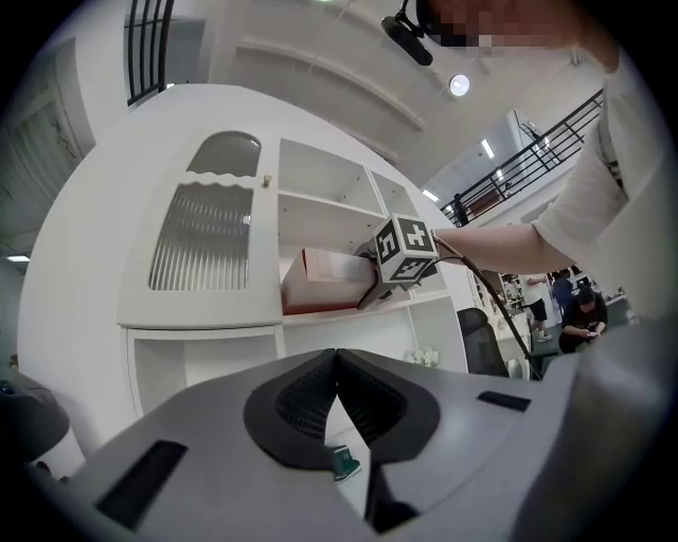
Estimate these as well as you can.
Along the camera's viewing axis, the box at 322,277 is 9.5 inches out.
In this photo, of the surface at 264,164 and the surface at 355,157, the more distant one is the surface at 355,157.
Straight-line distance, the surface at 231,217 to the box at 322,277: 8.9 inches.
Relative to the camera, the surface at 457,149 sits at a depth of 135.3 inches.
